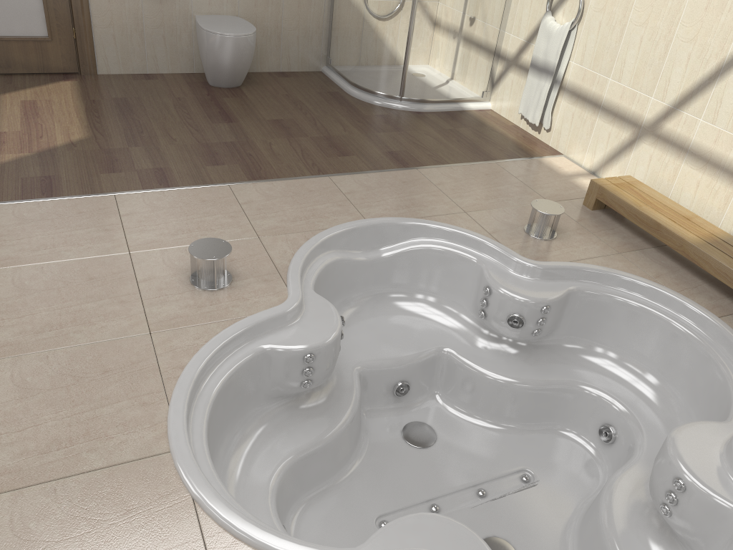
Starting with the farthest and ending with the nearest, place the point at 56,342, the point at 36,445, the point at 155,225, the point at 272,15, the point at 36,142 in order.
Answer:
the point at 272,15, the point at 36,142, the point at 155,225, the point at 56,342, the point at 36,445

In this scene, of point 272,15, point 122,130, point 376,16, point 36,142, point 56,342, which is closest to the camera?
point 56,342

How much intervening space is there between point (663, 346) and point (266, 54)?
3.22 meters

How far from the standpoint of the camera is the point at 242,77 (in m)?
4.08

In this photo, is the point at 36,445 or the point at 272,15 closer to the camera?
the point at 36,445

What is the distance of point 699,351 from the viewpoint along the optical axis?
242cm

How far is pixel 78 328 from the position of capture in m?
2.00

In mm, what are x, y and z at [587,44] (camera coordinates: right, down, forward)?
(1211, -1266, 3482)

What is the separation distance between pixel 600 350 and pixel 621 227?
0.66 meters

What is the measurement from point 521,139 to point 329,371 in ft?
7.53

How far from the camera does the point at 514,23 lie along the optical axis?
4008mm

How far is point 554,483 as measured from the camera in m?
2.51

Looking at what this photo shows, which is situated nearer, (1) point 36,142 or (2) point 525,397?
(2) point 525,397

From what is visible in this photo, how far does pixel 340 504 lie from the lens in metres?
2.32

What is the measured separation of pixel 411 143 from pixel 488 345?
1410 millimetres

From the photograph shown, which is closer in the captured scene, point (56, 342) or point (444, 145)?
point (56, 342)

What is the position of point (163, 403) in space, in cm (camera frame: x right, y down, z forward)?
(-57, 36, 178)

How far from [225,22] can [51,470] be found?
10.4ft

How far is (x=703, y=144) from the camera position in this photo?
2933mm

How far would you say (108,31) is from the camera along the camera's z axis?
3938 millimetres

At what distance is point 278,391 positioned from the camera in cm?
222

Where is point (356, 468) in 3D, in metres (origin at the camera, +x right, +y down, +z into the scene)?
(-0.04, 0.75, 2.46)

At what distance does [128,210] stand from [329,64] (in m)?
2.40
